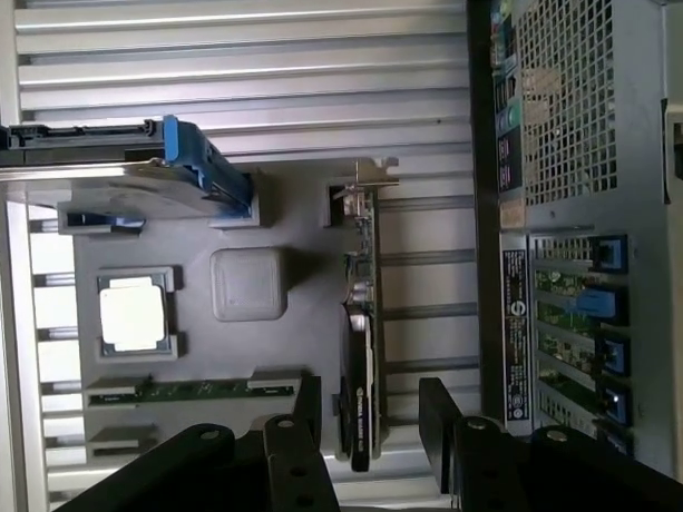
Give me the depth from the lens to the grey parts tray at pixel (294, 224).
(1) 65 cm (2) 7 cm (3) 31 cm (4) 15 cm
3
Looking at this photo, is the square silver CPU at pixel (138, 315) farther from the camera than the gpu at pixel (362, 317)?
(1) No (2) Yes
2
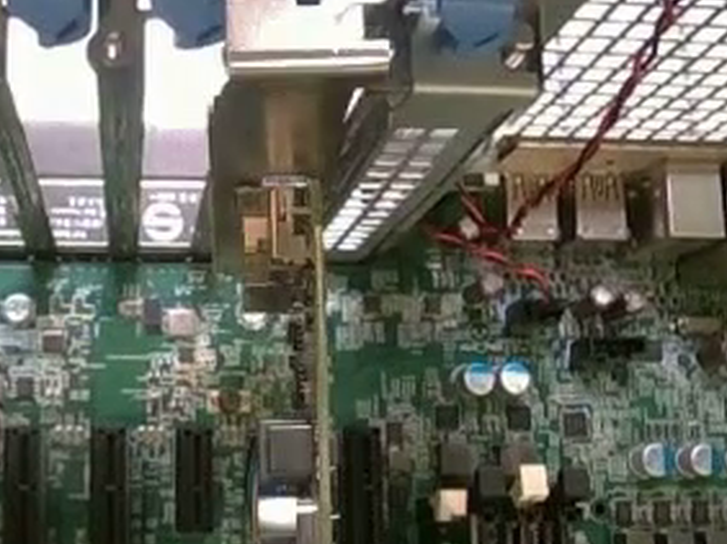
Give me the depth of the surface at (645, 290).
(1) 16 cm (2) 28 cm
2
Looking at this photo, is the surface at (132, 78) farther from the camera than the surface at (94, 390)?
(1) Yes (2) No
2
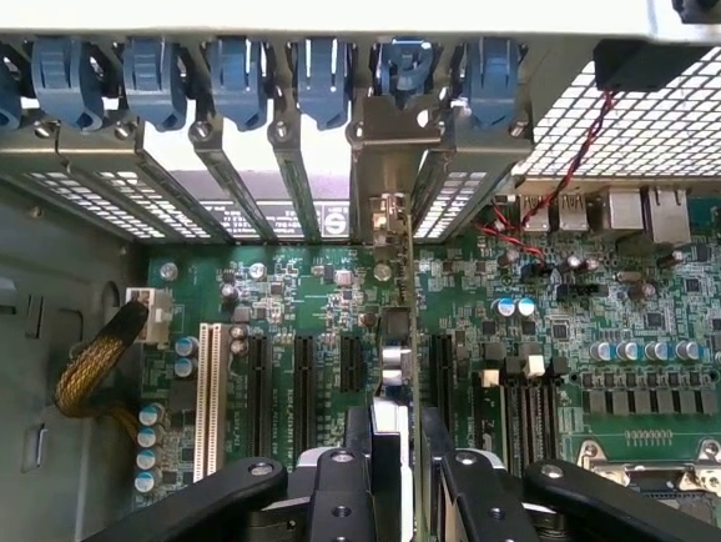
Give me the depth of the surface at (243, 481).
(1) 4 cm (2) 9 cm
2
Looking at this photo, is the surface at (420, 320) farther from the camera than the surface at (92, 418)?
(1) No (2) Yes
2
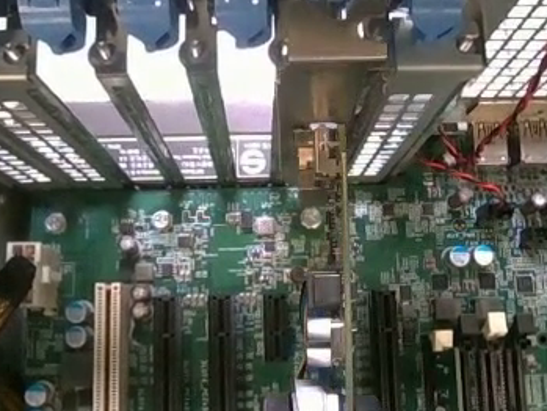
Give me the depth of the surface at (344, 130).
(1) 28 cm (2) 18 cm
2
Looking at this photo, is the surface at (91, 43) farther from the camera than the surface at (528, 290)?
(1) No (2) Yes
1
